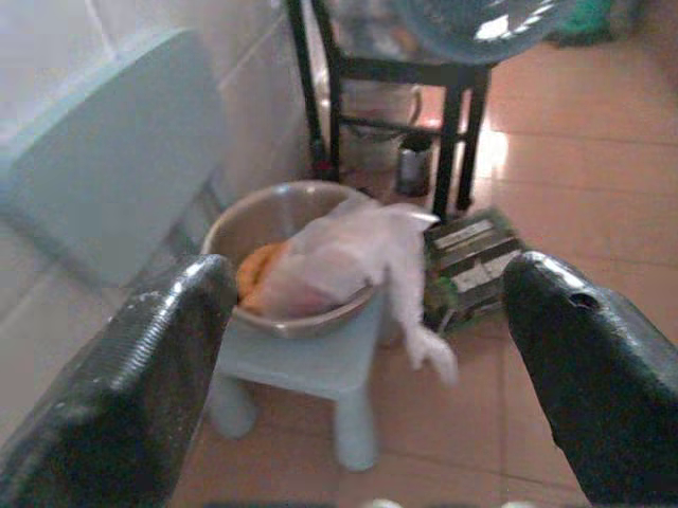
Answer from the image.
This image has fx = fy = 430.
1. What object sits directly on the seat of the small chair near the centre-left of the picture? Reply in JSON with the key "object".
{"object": "metal bowl"}
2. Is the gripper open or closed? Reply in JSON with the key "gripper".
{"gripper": "open"}
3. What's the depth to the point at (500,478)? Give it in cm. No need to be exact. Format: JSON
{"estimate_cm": 76}
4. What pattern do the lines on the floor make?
The lines form a grid of tiles.
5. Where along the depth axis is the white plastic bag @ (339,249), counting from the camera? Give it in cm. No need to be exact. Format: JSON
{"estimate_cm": 56}
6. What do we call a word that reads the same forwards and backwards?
A palindrome
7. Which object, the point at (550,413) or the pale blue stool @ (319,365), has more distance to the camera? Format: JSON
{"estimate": "pale blue stool @ (319,365)"}
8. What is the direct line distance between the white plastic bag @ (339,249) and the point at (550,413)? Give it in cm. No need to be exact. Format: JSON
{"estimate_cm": 48}
